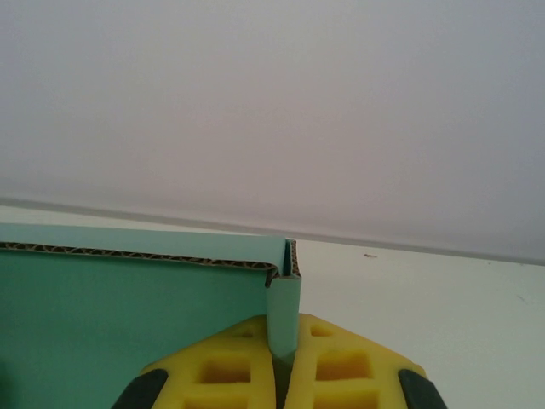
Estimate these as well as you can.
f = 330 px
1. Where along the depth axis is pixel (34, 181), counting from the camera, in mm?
Somewhere near 545 mm.
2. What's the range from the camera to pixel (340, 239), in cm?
About 57.4 cm from the camera.
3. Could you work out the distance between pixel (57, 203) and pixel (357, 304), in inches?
About 18.9 in apart.
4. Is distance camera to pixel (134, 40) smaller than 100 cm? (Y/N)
Y
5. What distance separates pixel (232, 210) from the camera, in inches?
Pixel (232, 210) sits about 22.0 in away.
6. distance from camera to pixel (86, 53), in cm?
I'd estimate 44.7 cm.
